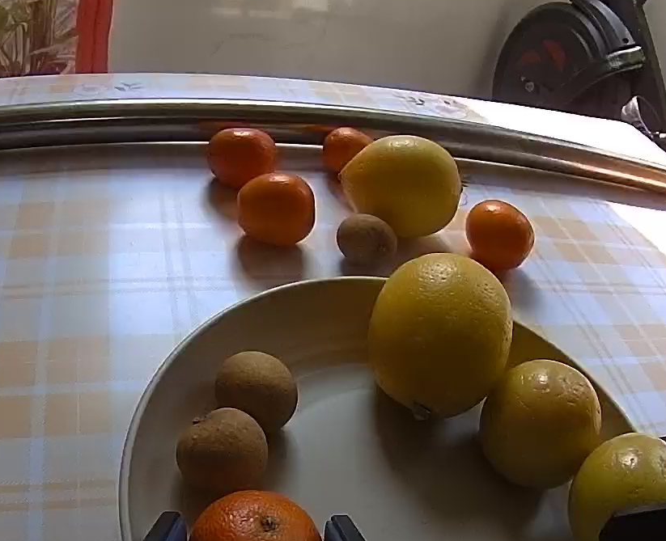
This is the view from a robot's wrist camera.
[request] Point to a plate. Not visible? Then just say "n/a".
[reply] x=328, y=331
[request] i need the depth for the point at x=572, y=351
Roughly is fine.
[reply] 11 inches
[request] Tell me how far it is between the point at x=339, y=444 and the point at x=74, y=276. Roughly is fine.
[reply] 5 inches
